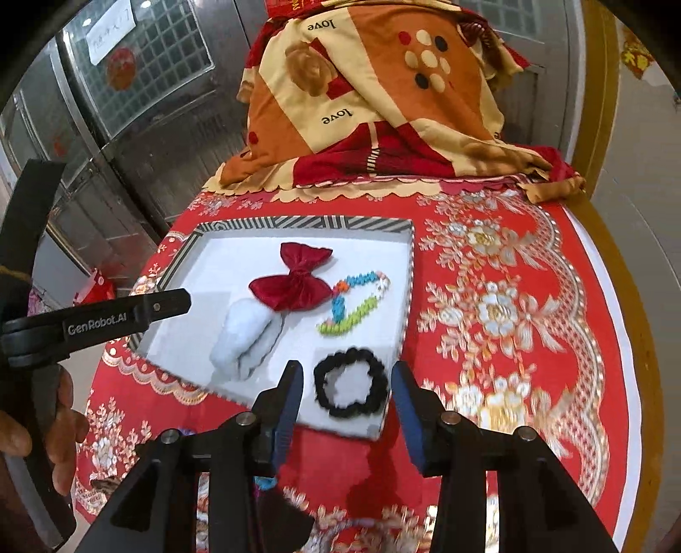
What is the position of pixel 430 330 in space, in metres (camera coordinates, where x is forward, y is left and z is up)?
(0.244, -0.084, -0.028)

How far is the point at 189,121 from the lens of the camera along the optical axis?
1.912 ft

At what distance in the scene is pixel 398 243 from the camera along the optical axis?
0.31 metres

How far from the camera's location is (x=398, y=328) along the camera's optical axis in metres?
0.25

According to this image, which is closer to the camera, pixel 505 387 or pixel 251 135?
pixel 505 387

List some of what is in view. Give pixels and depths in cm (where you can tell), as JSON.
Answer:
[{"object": "red bow", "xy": [295, 280], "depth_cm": 27.2}, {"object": "colourful bead bracelet", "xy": [355, 304]}, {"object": "black scrunchie", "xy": [350, 383], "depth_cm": 22.6}]

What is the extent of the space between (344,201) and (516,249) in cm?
25.6

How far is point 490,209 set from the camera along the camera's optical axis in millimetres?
323

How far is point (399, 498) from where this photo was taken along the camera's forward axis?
16.4 cm

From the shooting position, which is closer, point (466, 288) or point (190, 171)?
point (466, 288)

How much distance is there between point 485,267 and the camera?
0.27m

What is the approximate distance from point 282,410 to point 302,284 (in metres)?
0.20

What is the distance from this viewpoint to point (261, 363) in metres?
0.25

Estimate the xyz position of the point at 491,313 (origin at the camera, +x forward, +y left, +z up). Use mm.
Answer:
(239, -152, -12)

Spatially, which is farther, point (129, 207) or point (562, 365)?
point (129, 207)

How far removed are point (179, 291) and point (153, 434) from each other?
0.21m

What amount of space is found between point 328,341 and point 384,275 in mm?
92

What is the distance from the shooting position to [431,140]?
364 mm
